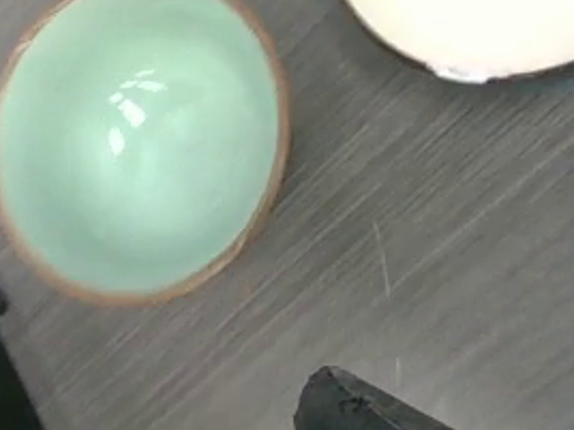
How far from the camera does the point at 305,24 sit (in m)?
0.378

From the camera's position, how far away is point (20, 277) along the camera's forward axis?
411mm

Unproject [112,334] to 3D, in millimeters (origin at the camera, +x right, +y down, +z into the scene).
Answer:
(-75, 52, 395)

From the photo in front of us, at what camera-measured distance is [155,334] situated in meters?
0.390

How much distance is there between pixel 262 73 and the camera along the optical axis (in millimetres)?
352

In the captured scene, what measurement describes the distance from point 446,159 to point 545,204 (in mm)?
36

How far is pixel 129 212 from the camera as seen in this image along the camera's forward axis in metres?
0.378

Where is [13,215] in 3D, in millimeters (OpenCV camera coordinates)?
(-105, -1, 349)

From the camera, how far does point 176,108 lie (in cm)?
38.8

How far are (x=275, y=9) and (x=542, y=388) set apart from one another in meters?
0.172

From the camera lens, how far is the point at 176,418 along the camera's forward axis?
15.05 inches

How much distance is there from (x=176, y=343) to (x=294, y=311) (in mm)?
52

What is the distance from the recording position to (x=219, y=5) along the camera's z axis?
0.347 meters

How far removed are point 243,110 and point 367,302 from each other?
8.9 cm

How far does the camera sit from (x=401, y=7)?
0.324 metres

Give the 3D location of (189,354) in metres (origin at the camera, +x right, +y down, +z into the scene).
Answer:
(-0.040, 0.057, 0.383)

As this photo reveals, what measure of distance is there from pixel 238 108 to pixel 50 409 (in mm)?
156
